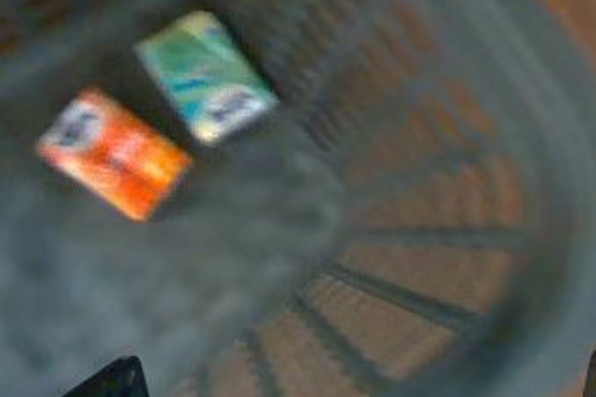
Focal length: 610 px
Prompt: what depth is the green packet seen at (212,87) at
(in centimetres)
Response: 38.7

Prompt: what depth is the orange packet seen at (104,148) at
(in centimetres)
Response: 36.8

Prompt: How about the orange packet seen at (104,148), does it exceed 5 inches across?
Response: No.

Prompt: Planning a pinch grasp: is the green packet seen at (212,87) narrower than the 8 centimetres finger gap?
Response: Yes.

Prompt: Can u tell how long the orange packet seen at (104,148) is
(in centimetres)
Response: 8.0

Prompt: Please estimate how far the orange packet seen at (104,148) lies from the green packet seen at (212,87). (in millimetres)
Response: 76

